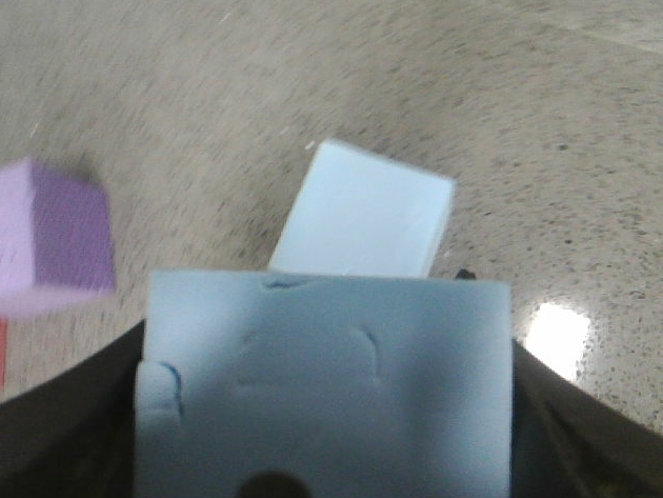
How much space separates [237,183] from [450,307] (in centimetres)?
22.4

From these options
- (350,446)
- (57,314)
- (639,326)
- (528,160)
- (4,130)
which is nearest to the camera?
(350,446)

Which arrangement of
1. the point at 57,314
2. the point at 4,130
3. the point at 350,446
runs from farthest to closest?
1. the point at 4,130
2. the point at 57,314
3. the point at 350,446

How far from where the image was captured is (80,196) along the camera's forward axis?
27.8cm

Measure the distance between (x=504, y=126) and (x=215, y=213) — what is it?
0.531 feet

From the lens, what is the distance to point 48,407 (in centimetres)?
7.2

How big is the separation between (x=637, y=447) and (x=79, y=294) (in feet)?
0.878

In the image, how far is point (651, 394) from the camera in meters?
0.231

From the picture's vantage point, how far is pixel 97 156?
0.310 m

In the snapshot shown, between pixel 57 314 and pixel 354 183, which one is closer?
pixel 354 183

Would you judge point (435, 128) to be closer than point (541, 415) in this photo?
No

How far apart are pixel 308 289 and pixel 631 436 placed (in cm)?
4.9

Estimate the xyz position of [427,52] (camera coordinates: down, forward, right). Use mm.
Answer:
(-108, 279, 53)

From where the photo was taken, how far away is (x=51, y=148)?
1.042 ft

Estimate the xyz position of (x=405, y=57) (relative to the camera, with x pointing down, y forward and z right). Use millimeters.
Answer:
(-106, 281, 41)

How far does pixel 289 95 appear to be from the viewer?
291 millimetres

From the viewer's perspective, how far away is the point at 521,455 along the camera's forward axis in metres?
0.088

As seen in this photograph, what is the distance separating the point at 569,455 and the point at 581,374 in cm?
18.4

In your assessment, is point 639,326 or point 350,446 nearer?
point 350,446

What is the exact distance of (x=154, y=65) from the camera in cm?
31.3

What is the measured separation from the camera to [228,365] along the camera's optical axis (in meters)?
0.080

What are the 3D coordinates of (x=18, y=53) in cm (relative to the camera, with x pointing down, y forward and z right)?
(-12.8, 33.5, -20.5)
